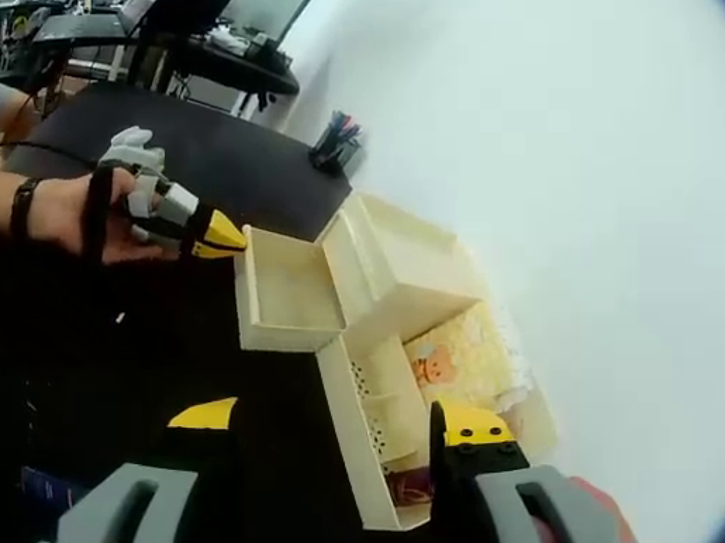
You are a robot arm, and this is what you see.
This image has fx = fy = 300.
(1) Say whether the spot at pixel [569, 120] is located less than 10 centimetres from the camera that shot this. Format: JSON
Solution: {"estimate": false}
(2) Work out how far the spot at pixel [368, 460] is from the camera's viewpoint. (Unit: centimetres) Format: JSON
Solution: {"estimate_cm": 23.9}
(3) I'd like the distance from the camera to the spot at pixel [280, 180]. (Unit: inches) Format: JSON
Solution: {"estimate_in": 20.8}
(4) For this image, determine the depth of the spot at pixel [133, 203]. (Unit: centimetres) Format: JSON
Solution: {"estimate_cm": 19.4}
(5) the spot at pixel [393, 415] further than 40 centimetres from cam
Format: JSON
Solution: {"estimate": false}
